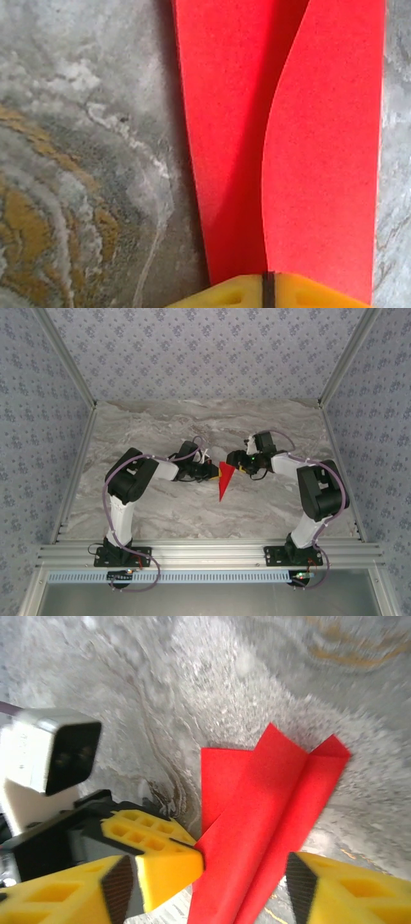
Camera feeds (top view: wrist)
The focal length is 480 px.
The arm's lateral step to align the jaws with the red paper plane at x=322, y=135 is 0.5 inches right.
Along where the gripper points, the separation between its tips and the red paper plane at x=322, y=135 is 1.0 inches.
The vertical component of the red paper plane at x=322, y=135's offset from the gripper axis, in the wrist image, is 0.9 inches up.
